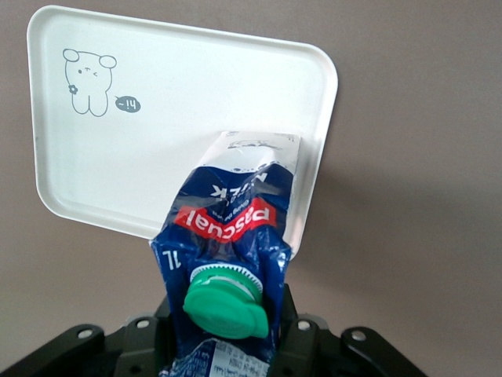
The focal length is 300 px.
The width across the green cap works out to 2.9 cm.
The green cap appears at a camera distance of 11.1 cm.
